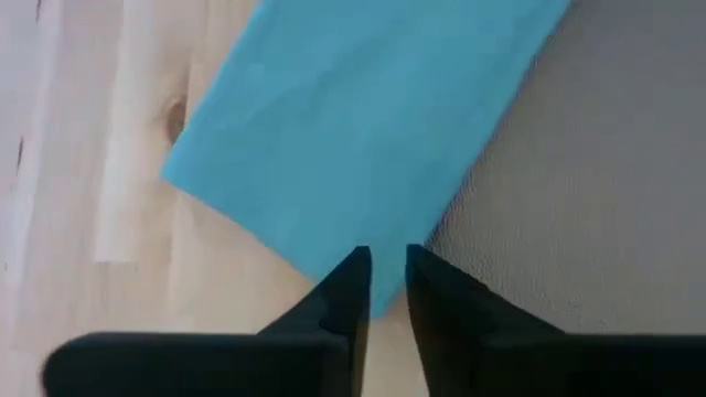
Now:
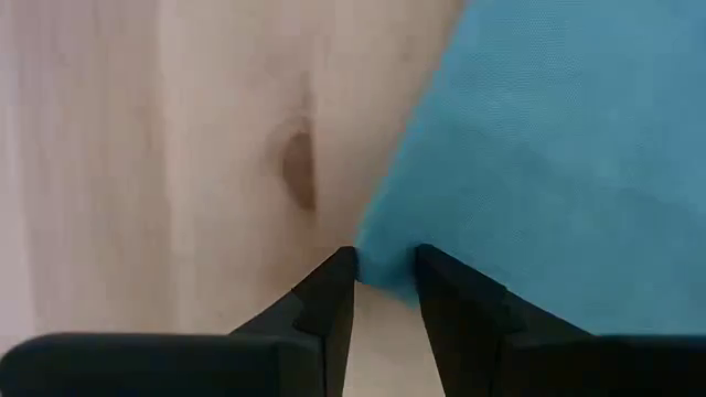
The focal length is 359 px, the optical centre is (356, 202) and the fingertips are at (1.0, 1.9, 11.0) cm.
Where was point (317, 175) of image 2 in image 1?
[185, 129]
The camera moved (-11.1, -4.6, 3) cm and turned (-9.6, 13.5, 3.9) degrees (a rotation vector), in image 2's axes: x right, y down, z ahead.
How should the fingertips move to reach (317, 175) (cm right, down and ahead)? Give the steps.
In image 1: (185, 129)
Lens distortion: small
Corrected for the turn = (185, 129) rotated by (9.6, -13.5, -3.9) degrees = (44, 63)
Shift in x = 44 - 317 = -273 px
Pixels from centre = 44 - 356 = -312 px
Depth = (focal length * move right - pixels from centre * move ahead) / shift = (359 * (-11.1) - (-312) * 3) / (-273) = (-3984.9 - (-936)) / (-273) = -3048.9 / (-273) = 11.2 cm
Right of the camera = (x - centre x) * depth / focal length = (317 - 356) * 11.2 / 359 = -1.2 cm
Down from the camera = (y - centre y) * depth / focal length = (175 - 202) * 11.2 / 359 = -0.8 cm
From the fingertips = (right, down, depth) - fingertips = (-1.2, -0.8, 11.2) - (1.0, 1.9, 11.0) = (-2.2, -2.7, 0.2) cm
Between the fingers? no
